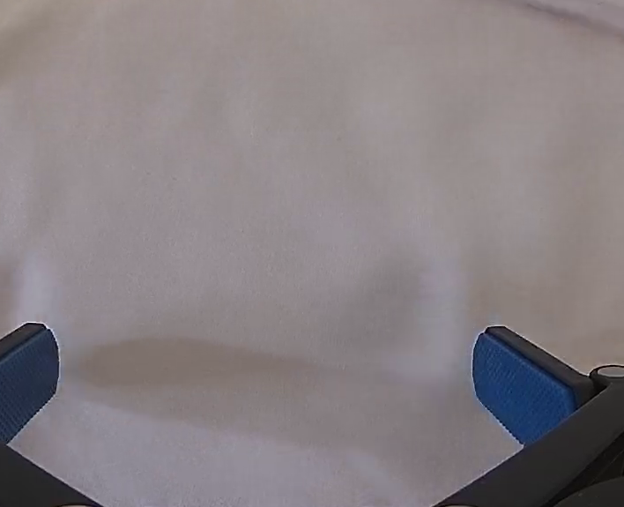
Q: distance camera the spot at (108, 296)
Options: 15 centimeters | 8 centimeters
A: 15 centimeters
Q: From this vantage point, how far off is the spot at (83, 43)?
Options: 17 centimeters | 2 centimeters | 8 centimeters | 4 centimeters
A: 17 centimeters
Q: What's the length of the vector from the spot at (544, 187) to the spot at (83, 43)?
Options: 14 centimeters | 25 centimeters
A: 14 centimeters
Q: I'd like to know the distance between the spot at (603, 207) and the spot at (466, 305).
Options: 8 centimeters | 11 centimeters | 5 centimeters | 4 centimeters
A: 5 centimeters
